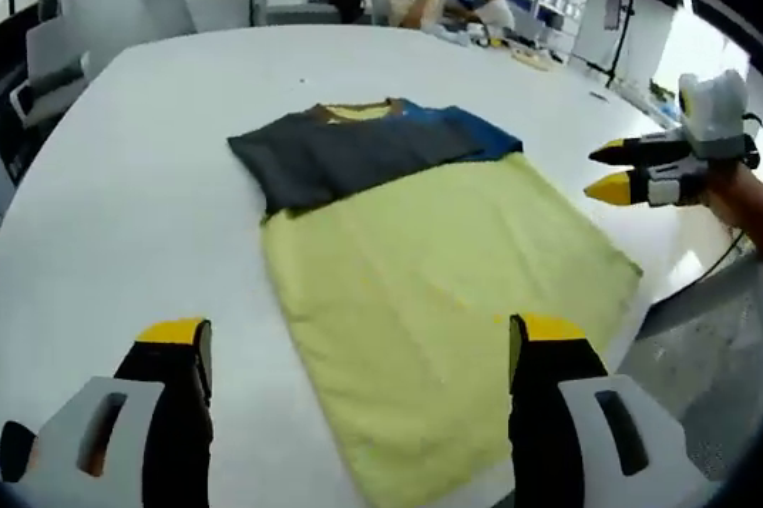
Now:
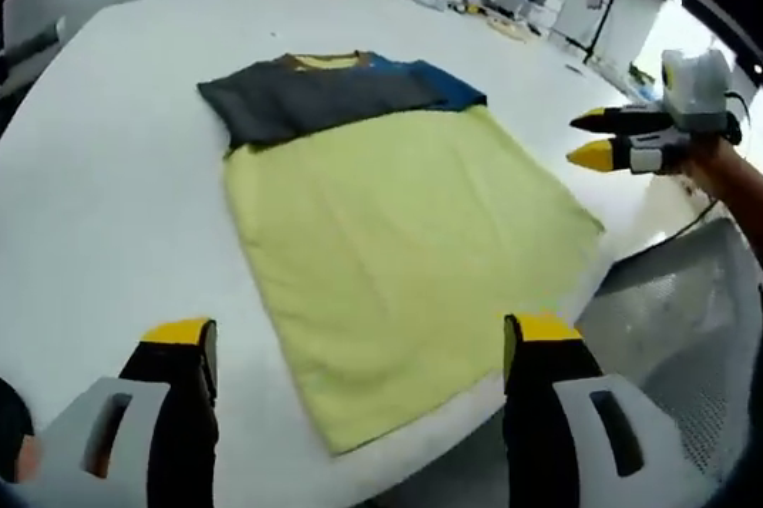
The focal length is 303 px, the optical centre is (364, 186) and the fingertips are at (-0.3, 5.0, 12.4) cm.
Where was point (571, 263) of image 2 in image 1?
[611, 311]
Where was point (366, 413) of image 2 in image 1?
[412, 479]
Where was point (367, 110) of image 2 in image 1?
[405, 166]
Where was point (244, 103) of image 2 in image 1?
[277, 159]
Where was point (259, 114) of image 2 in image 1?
[294, 174]
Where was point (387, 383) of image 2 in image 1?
[433, 450]
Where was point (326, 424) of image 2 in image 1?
[373, 492]
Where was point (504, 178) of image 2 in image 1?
[543, 229]
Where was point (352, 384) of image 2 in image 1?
[399, 454]
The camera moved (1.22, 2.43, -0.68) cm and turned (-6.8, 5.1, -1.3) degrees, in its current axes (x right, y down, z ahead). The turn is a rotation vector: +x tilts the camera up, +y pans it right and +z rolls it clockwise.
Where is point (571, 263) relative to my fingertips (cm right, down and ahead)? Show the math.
Match in image 1: (611, 311)
Lens distortion: too large to triangulate
Estimated depth: about 24.2 cm
Right of the camera: about 20.6 cm
Down from the camera: about 7.7 cm
From the fingertips = (right, down, depth) - fingertips = (20.6, 7.7, 24.2) - (-0.3, 5.0, 12.4) = (20.9, 2.7, 11.8) cm
Would closing now pinch that exact spot? no
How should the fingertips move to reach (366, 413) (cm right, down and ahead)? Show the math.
Match in image 1: (412, 479)
Lens distortion: too large to triangulate
Estimated depth: about 13.4 cm
Right of the camera: about 0.1 cm
Down from the camera: about 12.7 cm
From the fingertips = (right, down, depth) - fingertips = (0.1, 12.7, 13.4) - (-0.3, 5.0, 12.4) = (0.4, 7.7, 1.0) cm
Would closing now pinch that exact spot? no
